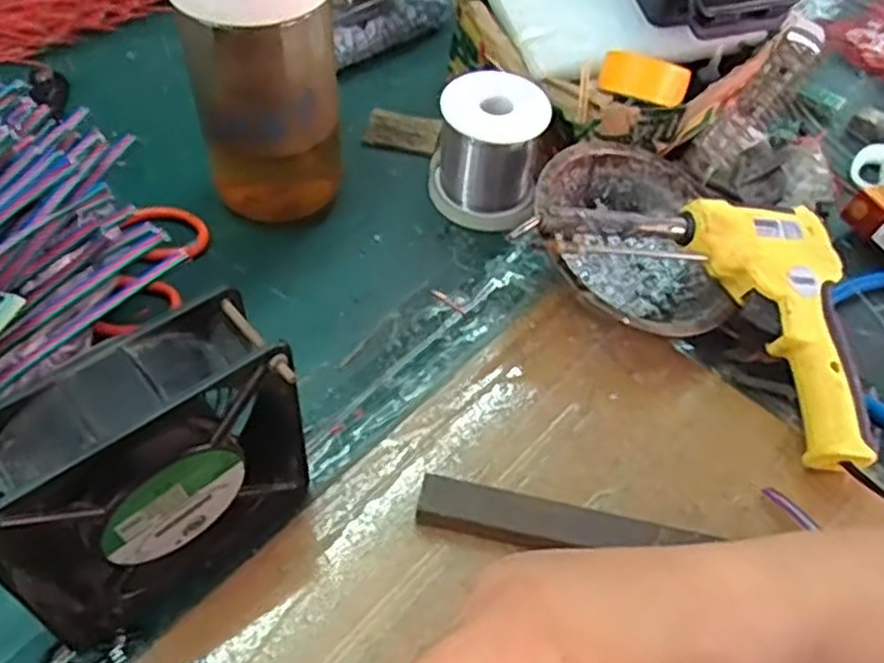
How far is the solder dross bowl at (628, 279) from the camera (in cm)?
44.5
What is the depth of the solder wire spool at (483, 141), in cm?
49.4
